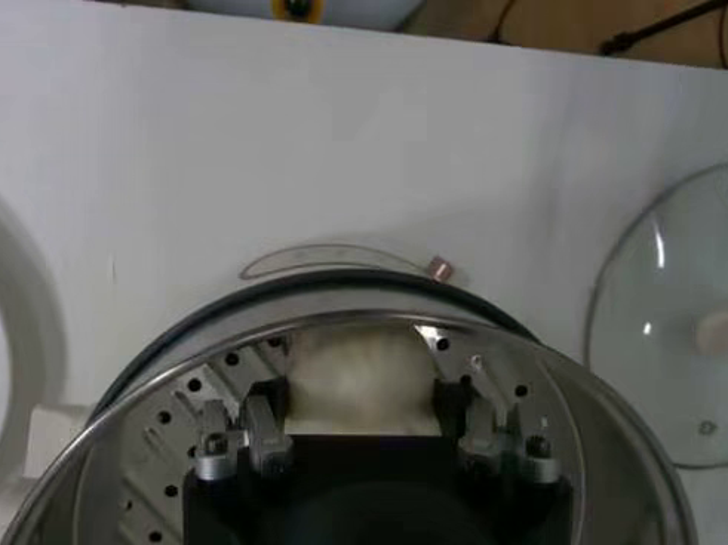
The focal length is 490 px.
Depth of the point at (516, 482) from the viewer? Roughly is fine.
around 15cm

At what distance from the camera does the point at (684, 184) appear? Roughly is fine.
around 42cm

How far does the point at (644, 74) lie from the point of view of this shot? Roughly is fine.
around 40cm

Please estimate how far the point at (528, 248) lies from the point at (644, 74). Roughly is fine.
around 17cm

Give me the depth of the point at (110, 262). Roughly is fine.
around 35cm

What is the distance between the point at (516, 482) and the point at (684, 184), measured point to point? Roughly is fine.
around 38cm

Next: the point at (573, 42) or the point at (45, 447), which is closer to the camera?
the point at (45, 447)

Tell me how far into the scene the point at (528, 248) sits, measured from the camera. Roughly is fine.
around 41cm

